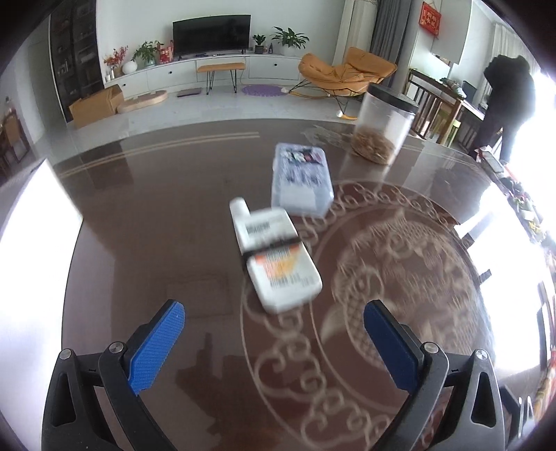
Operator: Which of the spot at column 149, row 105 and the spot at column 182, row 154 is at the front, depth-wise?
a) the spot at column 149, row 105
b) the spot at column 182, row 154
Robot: b
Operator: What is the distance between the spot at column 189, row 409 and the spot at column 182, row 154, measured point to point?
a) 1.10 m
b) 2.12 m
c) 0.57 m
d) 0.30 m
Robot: d
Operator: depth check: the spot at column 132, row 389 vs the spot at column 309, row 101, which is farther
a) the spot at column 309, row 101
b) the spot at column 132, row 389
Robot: a
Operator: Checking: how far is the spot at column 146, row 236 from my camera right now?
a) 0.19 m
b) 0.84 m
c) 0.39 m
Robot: a
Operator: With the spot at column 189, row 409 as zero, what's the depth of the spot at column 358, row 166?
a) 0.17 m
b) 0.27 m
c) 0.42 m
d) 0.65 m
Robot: a
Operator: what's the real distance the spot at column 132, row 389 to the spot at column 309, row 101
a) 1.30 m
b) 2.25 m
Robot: b
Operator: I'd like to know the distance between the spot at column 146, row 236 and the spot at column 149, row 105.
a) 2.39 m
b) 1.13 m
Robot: a
